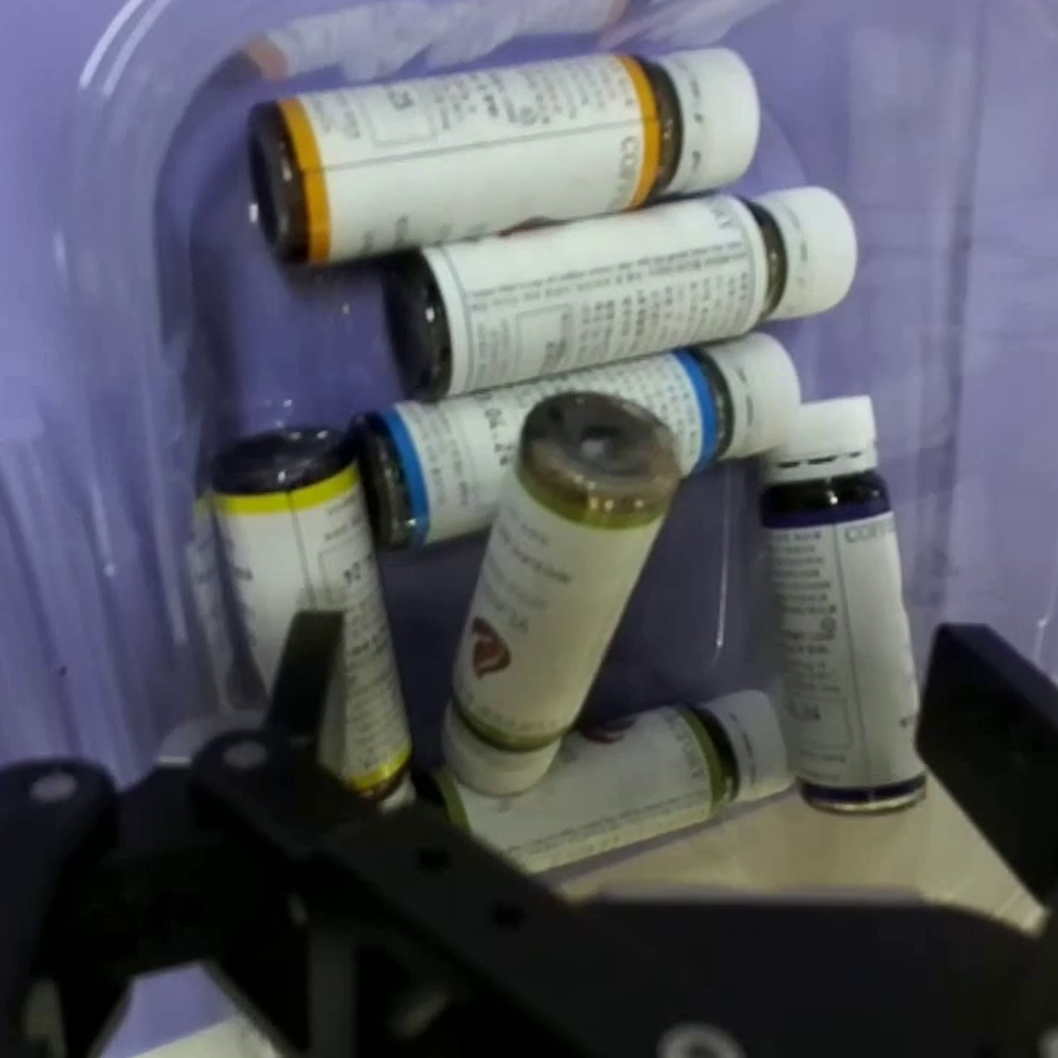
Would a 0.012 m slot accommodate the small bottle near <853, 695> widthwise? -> no
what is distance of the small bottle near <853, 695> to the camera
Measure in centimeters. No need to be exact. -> 20 cm
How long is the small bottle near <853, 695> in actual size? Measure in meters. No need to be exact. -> 0.08 m
